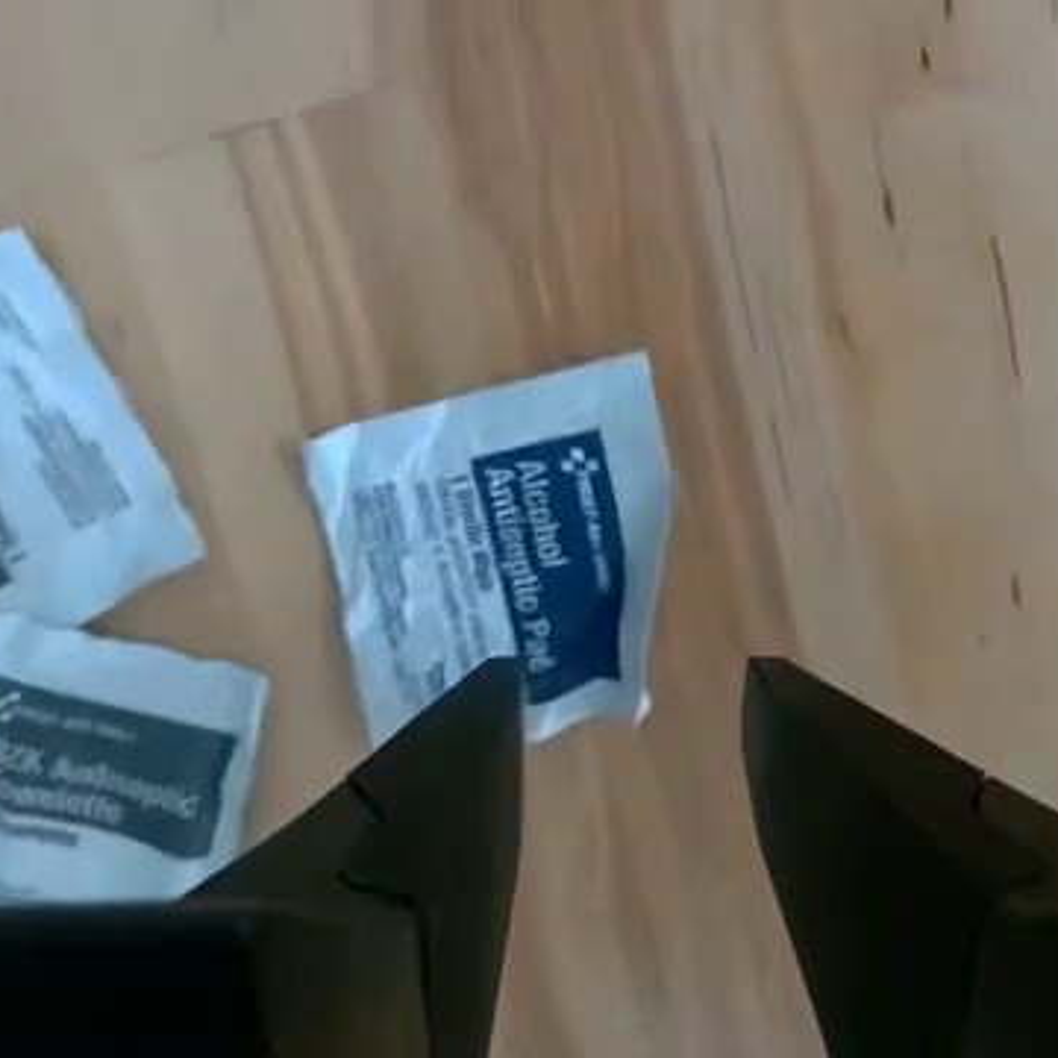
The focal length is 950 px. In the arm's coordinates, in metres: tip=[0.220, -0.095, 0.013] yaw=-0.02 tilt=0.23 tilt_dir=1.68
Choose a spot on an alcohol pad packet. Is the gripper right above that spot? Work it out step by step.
Alcohol pad packet: at (495, 574)
Spot straight below the gripper: (638, 629)
Error right in the image ≈ -0.021 m
Error up in the image ≈ 0.008 m
Image right, in the arm's axes = (cos(yaw), sin(yaw)) = (cos(-0.02), sin(-0.02)) = (1.000, -0.020)
Image up, in the arm's axes = (-sin(yaw), cos(yaw)) = (0.020, 1.000)
Move = error right · image right + error up · image up = -0.021 · (1.000, -0.020) + 0.008 · (0.020, 1.000) = (-0.021, 0.008) m
Target = tip + move = (0.220, -0.095) + (-0.021, 0.008) = (0.199, -0.087) m
Distance to move = √((-0.021)² + 0.008²) = 0.022 m
Lined up (within 0.02 m)? 0.022 ≥ 0.02, so no
